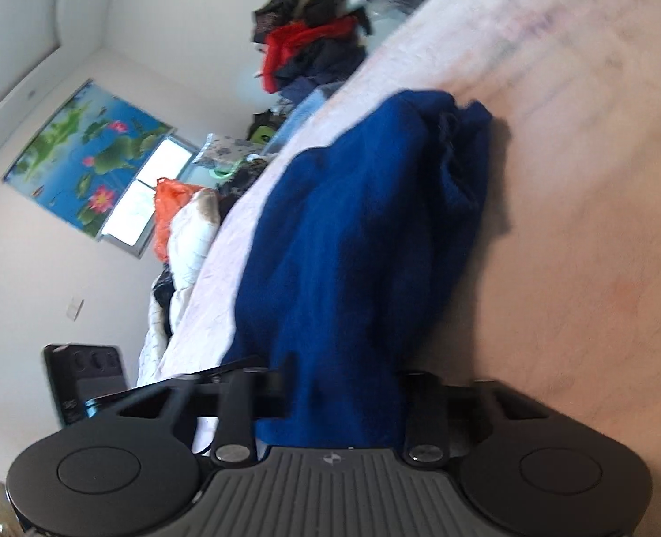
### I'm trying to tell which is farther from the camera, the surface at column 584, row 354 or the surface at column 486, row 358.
the surface at column 486, row 358

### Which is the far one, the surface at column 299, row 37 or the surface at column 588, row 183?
the surface at column 299, row 37

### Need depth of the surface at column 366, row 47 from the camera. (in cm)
151.7 cm

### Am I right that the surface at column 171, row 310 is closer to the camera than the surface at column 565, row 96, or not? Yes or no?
no

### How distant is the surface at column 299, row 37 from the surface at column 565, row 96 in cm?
177.4 cm

